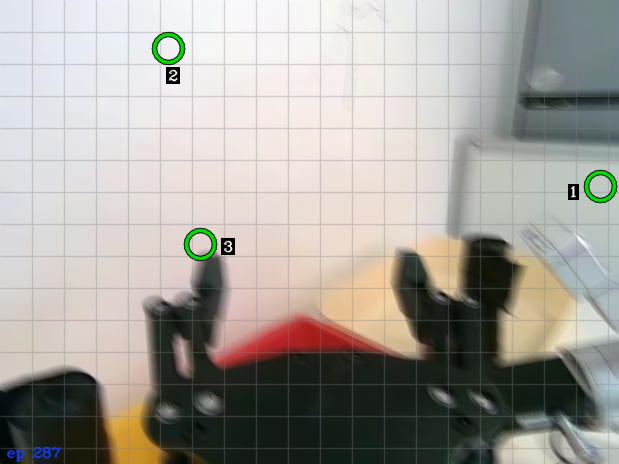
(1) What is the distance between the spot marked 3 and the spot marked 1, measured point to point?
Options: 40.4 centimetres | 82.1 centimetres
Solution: 82.1 centimetres
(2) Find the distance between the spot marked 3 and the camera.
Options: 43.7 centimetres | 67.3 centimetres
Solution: 43.7 centimetres
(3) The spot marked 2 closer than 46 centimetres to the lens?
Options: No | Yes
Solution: Yes
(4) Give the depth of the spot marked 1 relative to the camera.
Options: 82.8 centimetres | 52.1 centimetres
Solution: 82.8 centimetres
